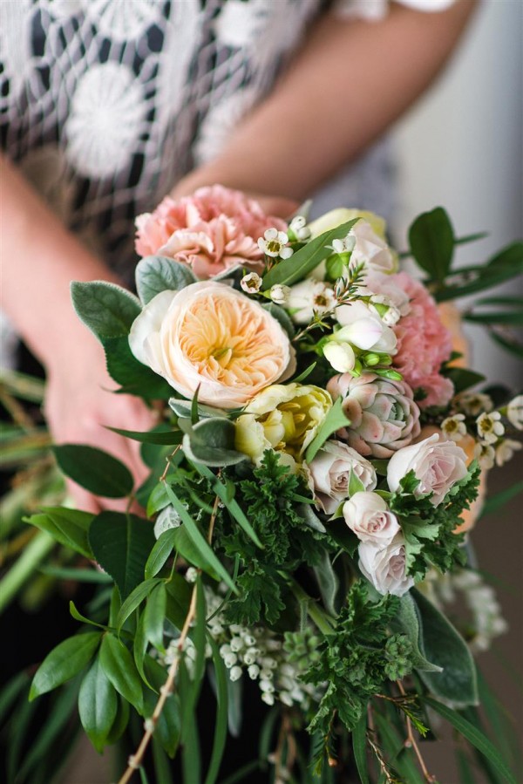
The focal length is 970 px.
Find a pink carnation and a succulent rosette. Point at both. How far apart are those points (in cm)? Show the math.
Pink carnation: pixel (207, 230), depth ≈ 46.3 cm
Succulent rosette: pixel (376, 413), depth ≈ 42.2 cm
Difference in the image plane ≈ 11.5 cm
Depth difference = 46.3 - 42.2 = 4.1 cm
Total distance = sqrt(difference in the image plane^2 + depth difference^2) = sqrt(11.5^2 + 4.1^2) = 12.2 cm
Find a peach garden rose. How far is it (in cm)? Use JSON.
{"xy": [213, 344], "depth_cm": 43.0}
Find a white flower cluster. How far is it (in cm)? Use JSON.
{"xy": [248, 657], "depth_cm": 45.1}
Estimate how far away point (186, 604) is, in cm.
42.8
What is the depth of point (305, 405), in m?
0.426
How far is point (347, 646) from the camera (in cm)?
41.2
